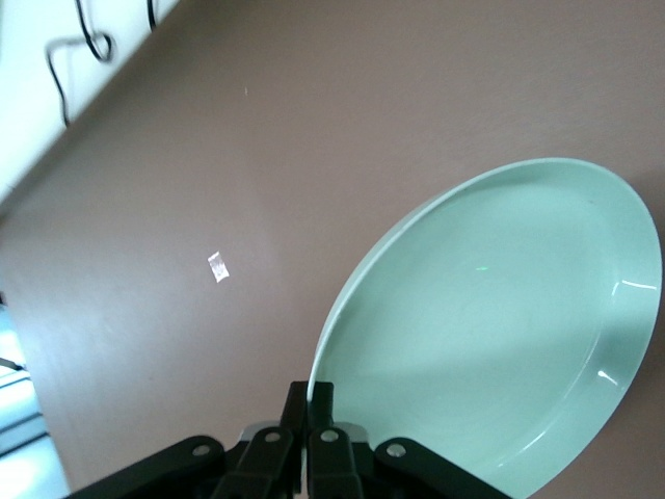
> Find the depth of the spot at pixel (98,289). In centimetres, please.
approximately 63.7 centimetres
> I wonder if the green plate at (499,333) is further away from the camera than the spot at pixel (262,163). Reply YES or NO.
NO
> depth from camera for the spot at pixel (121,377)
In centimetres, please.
approximately 65.1 centimetres
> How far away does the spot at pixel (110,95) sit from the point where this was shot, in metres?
approximately 0.523 metres
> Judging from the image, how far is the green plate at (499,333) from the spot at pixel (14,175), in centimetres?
approximately 86.6 centimetres
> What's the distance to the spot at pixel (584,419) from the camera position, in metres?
approximately 0.202 metres
